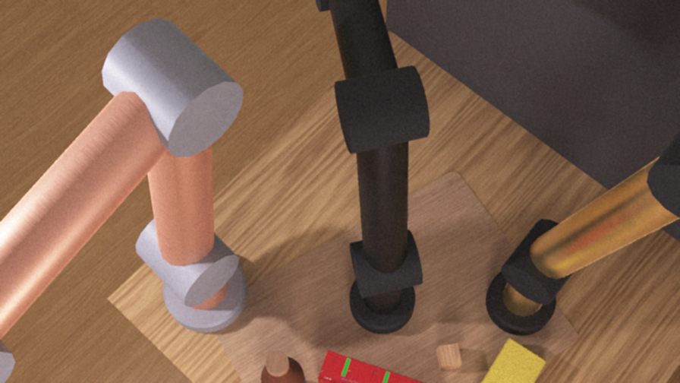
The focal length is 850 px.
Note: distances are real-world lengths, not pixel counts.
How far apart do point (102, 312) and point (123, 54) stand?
147.5 cm

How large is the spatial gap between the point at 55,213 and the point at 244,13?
1843mm

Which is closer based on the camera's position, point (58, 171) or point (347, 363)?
point (58, 171)

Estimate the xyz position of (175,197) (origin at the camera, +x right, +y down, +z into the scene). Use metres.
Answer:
(-0.193, 0.008, 0.997)

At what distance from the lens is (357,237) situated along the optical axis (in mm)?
1401

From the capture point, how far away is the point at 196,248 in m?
1.114

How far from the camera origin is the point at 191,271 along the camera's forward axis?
45.01 inches

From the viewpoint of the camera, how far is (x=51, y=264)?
0.838 metres

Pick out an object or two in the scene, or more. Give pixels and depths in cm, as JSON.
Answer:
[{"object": "block", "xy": [448, 356], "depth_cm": 128.5}]

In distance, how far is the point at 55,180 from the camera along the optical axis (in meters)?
0.833

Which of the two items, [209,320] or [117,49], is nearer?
[117,49]

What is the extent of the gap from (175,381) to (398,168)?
1.353 meters

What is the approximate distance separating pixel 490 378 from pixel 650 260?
1.131 feet

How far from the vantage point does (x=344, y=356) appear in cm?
128.3

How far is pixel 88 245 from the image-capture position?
89.58 inches

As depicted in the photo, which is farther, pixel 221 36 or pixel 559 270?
pixel 221 36

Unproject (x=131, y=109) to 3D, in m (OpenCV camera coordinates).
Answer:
(-0.207, -0.082, 0.841)

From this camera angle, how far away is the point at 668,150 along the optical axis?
2.488 feet
